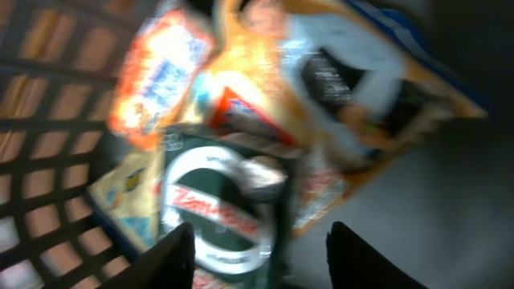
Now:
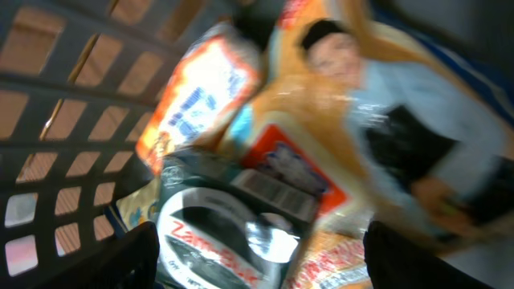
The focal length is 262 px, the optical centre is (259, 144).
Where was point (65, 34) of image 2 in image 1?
[25, 11]
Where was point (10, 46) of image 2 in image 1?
out of view
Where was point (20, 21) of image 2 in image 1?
out of view
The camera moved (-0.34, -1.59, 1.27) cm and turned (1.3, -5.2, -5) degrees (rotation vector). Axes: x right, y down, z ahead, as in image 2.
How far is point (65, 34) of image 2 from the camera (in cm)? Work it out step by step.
Same point in image 1: (25, 11)
Lens distortion: small
Corrected for the turn = (25, 11) rotated by (-1.3, 5.2, 5) degrees = (78, 10)
Shift in y = 10 - 34 = -24 px
Pixels from centre = 10 - 144 = -134 px
Depth = (focal length * move down - pixels from centre * move ahead) / shift = (262 * (-1.59) - (-134) * 1.27) / (-24) = (-416.58 - (-170.18)) / (-24) = -246.4 / (-24) = 10.3 cm
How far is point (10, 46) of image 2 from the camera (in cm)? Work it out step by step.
Same point in image 1: out of view, so can't triangulate
Estimated depth: about 9.6 cm
